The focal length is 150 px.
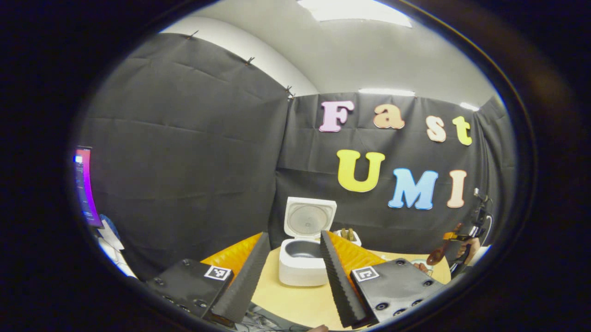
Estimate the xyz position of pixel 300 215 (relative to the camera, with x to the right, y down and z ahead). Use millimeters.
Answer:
(24, 286, 745)

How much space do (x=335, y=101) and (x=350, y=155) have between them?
614 mm

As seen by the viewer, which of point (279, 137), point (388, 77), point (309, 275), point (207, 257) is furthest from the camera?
point (388, 77)

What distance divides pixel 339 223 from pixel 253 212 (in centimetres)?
69.5

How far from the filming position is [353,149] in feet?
3.514

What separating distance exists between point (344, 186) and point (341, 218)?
28.6cm

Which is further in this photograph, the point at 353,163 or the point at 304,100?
the point at 304,100

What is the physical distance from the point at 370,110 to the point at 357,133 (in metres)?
0.267

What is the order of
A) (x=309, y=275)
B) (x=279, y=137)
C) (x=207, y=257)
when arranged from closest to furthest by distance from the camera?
1. (x=309, y=275)
2. (x=207, y=257)
3. (x=279, y=137)

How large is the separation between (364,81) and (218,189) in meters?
2.885

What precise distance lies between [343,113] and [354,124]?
15.9 centimetres

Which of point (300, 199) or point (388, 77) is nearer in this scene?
point (300, 199)

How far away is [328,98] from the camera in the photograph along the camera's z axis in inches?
49.86

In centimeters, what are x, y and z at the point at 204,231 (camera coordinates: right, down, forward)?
(-59.9, 47.1, 74.2)

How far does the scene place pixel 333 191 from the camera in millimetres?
1096

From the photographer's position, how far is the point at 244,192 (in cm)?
104.5

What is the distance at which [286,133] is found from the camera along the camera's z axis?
1411mm

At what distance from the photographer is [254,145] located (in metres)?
1.113

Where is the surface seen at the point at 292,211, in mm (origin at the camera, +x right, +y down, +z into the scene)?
(-17, 253, 729)

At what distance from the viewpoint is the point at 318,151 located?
3.978 ft

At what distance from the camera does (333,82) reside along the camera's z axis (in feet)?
7.786

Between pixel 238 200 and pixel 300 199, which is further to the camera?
pixel 238 200

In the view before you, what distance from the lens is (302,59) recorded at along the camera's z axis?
1.871 m
